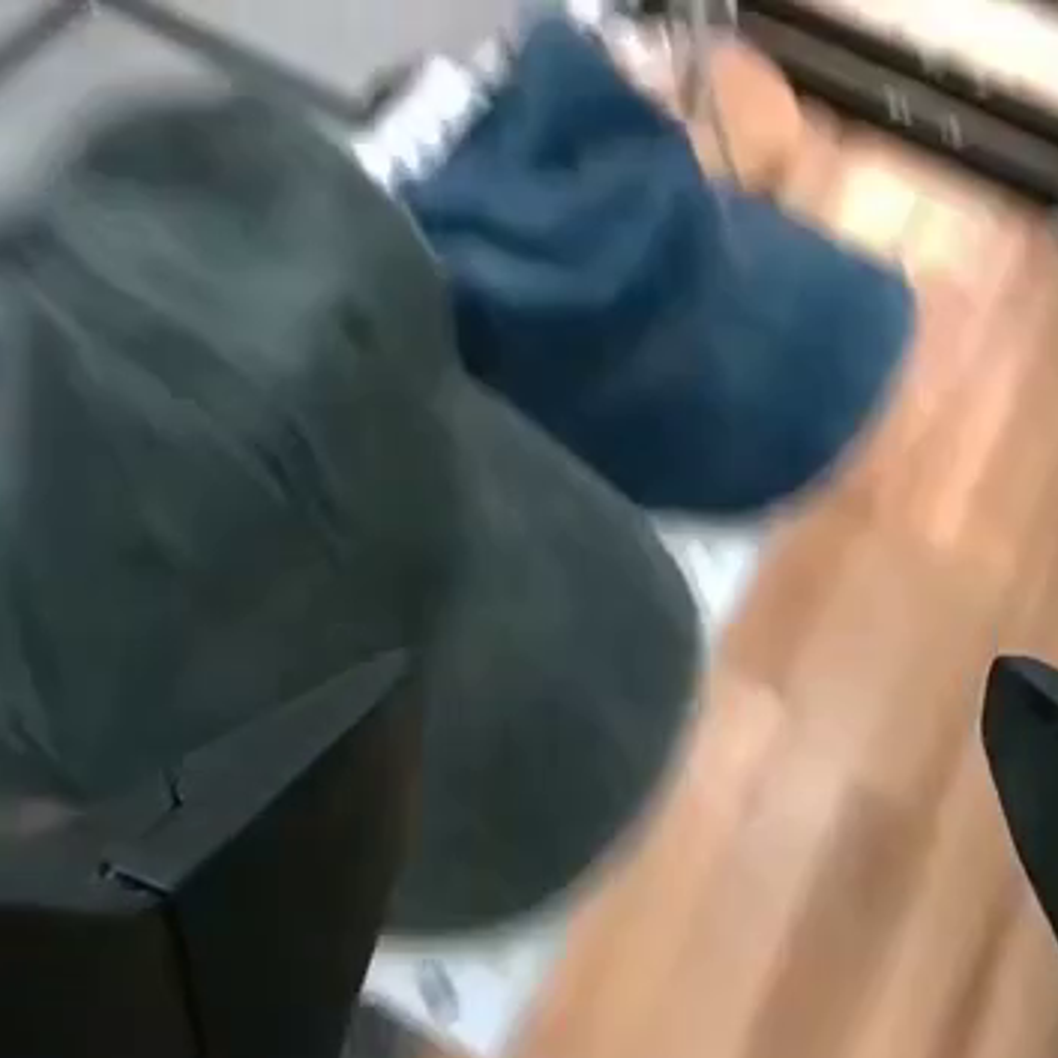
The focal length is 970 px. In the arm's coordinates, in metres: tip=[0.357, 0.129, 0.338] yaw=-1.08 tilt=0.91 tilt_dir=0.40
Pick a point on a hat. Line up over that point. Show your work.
Hat: at (690, 334)
Going straight down, the gripper lands at: (559, 1028)
Offset right in the picture ≈ 0.029 m
Offset up in the picture ≈ 0.192 m
Picture right, in the arm's axes = (cos(yaw), sin(yaw)) = (cos(-1.08), sin(-1.08)) = (0.471, -0.882)
Picture up, in the arm's axes = (-sin(yaw), cos(yaw)) = (0.882, 0.471)
Move = offset right · picture right + offset up · picture up = 0.029 · (0.471, -0.882) + 0.192 · (0.882, 0.471) = (0.183, 0.065) m
Goal = tip + move = (0.357, 0.129) + (0.183, 0.065) = (0.540, 0.194) m
Distance to move = √(0.183² + 0.065²) = 0.194 m
Lined up to begin with (within 0.02 m)? 0.194 ≥ 0.02, so no
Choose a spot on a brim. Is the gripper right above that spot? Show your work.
Brim: at (564, 648)
Going straight down, the gripper lands at: (559, 1028)
Offset right in the picture ≈ -0.011 m
Offset up in the picture ≈ 0.068 m
Picture right, in the arm's axes = (cos(yaw), sin(yaw)) = (cos(-1.08), sin(-1.08)) = (0.471, -0.882)
Picture up, in the arm's axes = (-sin(yaw), cos(yaw)) = (0.882, 0.471)
Move = offset right · picture right + offset up · picture up = -0.011 · (0.471, -0.882) + 0.068 · (0.882, 0.471) = (0.055, 0.042) m
Goal = tip + move = (0.357, 0.129) + (0.055, 0.042) = (0.412, 0.171) m
Distance to move = √(0.055² + 0.042²) = 0.069 m
Lined up (within 0.02 m)? 0.069 ≥ 0.02, so no
